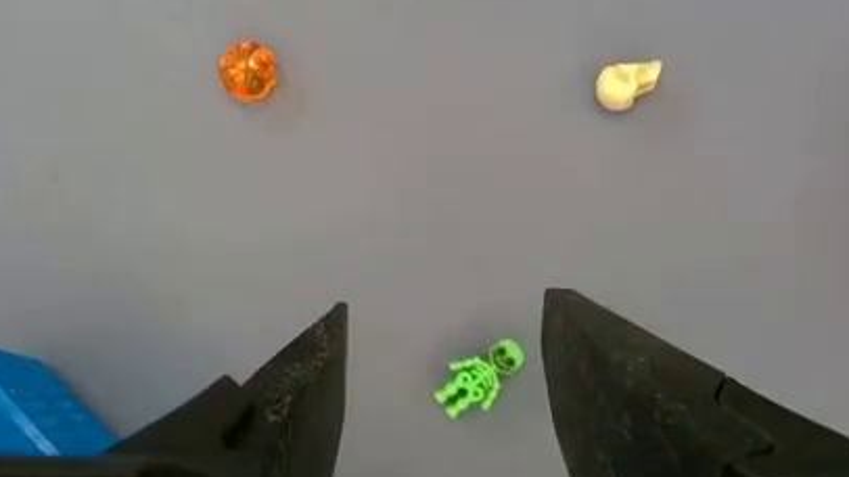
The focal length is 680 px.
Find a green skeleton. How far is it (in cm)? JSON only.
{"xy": [473, 385], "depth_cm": 23.7}
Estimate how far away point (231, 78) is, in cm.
26.7
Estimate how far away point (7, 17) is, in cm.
29.5
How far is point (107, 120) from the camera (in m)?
0.282
